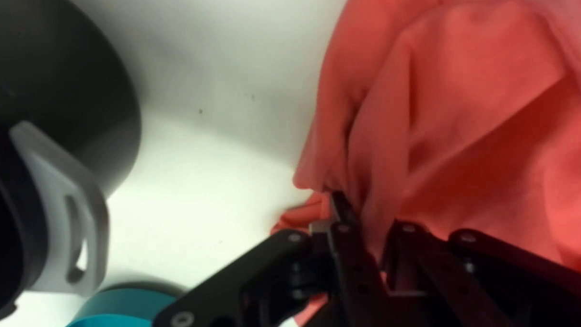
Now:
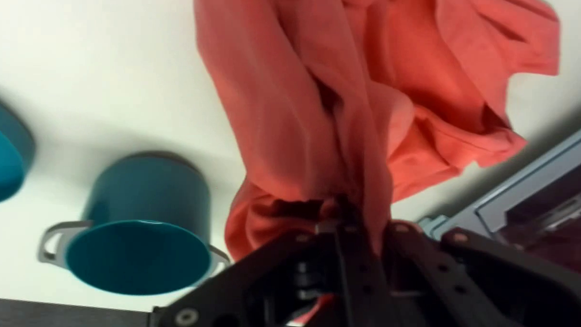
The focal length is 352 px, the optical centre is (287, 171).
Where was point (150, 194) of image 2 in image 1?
out of view
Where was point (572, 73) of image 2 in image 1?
out of view
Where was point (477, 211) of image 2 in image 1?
out of view
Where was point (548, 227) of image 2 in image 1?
out of view
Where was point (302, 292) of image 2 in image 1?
on the gripper
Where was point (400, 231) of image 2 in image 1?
on the gripper
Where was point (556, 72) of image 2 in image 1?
out of view
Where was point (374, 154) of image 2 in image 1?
moved
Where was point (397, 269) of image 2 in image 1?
on the gripper
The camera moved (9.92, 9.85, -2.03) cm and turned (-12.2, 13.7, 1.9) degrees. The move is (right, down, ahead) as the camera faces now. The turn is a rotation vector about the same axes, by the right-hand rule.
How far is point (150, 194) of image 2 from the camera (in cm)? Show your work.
Match in image 1: out of view, so can't triangulate
Depth by eye ≈ 27.9 cm
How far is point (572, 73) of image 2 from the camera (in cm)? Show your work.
Match in image 1: out of view, so can't triangulate
Depth by eye ≈ 31.7 cm
